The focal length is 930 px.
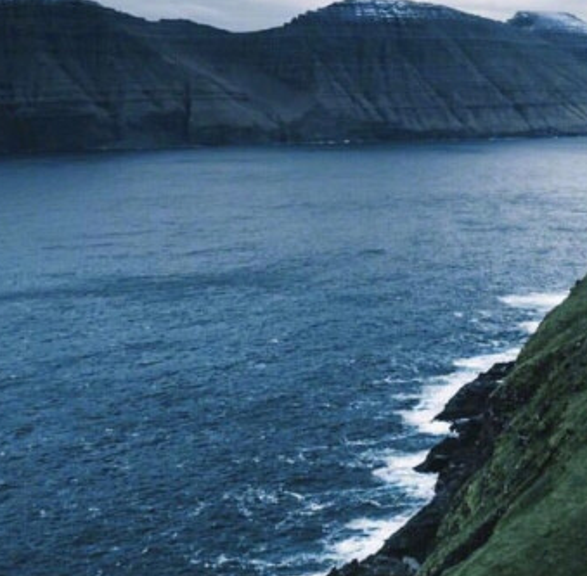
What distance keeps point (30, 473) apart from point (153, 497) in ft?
37.0

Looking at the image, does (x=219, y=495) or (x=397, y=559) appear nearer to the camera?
(x=397, y=559)

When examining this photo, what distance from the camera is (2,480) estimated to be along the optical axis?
73.1 meters

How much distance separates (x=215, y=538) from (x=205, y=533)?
37.1 inches

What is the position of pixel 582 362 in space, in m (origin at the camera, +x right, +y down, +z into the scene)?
(19.32, 5.00, 61.12)

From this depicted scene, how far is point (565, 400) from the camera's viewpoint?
56.9 metres

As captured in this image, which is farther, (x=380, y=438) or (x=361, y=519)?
(x=380, y=438)

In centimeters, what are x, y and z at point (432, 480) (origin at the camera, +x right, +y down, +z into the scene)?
(1047, 1435, 7033)

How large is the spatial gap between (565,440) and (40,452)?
44.6 meters

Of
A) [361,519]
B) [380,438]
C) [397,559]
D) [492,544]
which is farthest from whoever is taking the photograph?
[380,438]

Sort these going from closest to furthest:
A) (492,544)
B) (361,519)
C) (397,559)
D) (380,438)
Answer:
(492,544) < (397,559) < (361,519) < (380,438)

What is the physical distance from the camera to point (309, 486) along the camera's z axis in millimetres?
70091

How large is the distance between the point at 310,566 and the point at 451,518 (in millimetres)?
9584

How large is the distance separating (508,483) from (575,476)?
24.7 ft

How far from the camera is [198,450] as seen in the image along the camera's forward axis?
7672cm

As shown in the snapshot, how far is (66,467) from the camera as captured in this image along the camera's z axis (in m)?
74.9

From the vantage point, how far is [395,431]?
8010 centimetres

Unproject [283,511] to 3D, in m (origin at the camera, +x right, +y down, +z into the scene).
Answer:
(-0.57, 15.41, 66.38)

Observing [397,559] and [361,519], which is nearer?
[397,559]

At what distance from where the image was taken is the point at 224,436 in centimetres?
7925

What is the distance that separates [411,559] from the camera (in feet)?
180

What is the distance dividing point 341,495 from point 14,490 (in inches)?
935

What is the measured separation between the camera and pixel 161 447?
77.7 meters
